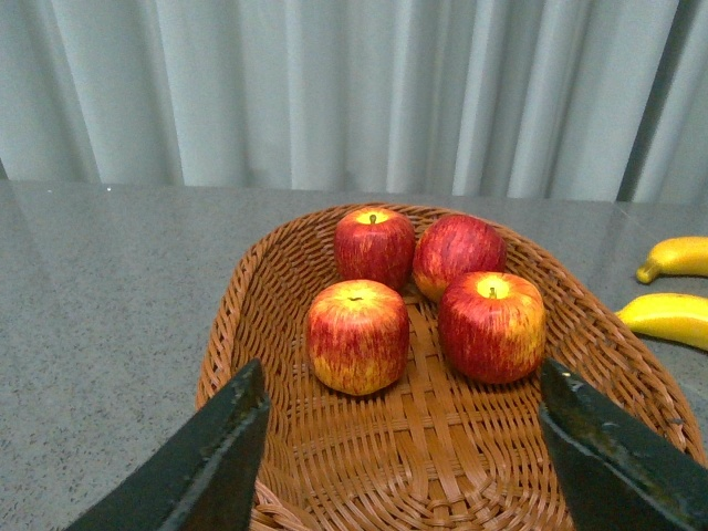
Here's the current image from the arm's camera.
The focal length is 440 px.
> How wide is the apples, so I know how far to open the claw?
Roughly 6.3 cm.
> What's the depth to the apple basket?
Roughly 25.3 cm.
